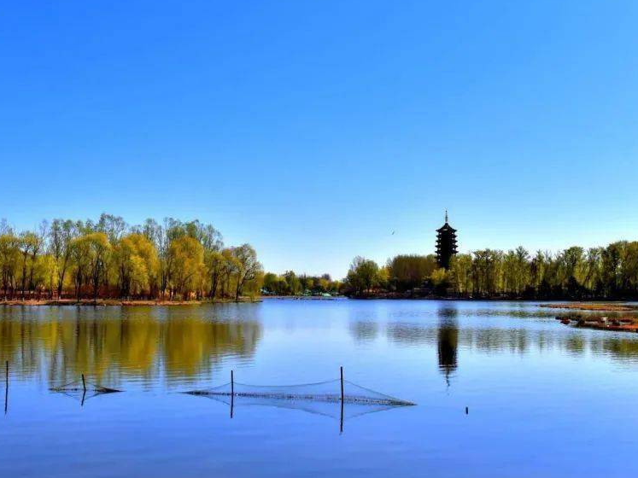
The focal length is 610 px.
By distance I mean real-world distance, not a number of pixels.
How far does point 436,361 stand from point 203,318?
36195 mm

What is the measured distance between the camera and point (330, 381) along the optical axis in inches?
1096

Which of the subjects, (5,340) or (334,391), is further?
(5,340)

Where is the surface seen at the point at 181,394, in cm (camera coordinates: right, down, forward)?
(-515, 584, 2267)

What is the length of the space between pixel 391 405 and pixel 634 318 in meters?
53.2

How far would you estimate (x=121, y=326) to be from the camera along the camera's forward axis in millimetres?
51631

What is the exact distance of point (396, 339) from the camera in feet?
158

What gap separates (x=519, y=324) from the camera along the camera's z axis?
62.9 meters

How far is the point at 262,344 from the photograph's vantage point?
42473 mm

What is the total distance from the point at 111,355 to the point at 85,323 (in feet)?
73.8

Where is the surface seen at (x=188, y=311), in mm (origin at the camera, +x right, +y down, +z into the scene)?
(-16908, 9445, 78375)

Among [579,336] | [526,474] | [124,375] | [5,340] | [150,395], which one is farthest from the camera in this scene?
[579,336]

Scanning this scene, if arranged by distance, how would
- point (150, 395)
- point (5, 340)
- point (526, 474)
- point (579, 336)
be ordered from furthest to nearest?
1. point (579, 336)
2. point (5, 340)
3. point (150, 395)
4. point (526, 474)

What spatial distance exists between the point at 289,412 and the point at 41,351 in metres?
20.6

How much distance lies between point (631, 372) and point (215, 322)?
39692mm

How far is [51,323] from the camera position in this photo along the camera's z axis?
175ft

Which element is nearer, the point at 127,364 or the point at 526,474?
the point at 526,474

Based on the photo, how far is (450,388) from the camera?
85.6 ft

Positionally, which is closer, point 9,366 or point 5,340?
point 9,366

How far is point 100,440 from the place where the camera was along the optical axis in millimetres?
16253

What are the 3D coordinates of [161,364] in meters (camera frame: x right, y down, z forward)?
(-7.86, 6.30, 30.24)

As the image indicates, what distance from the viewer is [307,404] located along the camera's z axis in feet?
70.8

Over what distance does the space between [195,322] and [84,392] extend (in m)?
37.2
